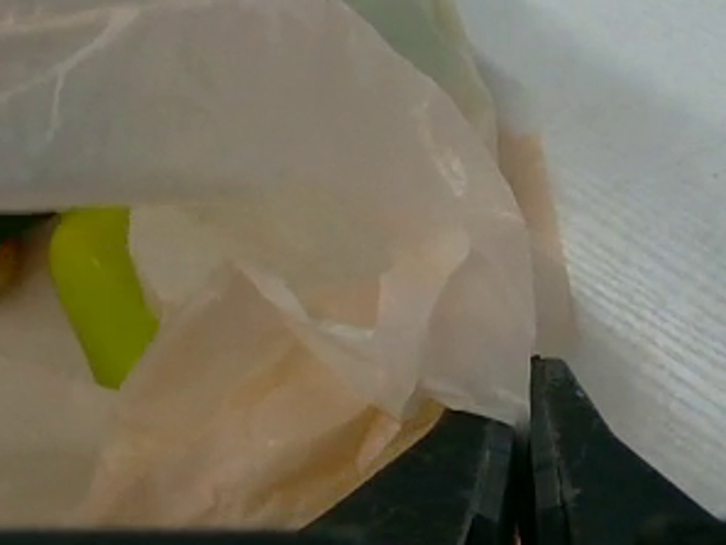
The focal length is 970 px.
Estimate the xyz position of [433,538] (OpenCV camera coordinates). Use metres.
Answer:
(0.006, 0.022, 0.079)

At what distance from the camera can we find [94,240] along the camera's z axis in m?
0.27

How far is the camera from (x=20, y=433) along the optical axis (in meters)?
0.25

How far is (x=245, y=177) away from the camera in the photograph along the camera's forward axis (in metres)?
0.22

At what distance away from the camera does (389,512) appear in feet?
0.28

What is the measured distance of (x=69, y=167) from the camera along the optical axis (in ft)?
0.74

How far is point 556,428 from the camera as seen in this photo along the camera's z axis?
0.10 meters

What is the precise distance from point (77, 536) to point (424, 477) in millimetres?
62

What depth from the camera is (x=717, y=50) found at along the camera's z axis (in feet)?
0.93

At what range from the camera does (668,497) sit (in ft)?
0.29

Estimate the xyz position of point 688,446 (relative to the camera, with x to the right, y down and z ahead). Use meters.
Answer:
(0.090, 0.049, 0.260)

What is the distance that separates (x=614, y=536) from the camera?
0.08m

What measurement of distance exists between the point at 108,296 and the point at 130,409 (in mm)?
43

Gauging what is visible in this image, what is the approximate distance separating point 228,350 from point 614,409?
0.12 meters

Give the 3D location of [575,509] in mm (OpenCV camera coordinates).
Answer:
(18, 20, 82)
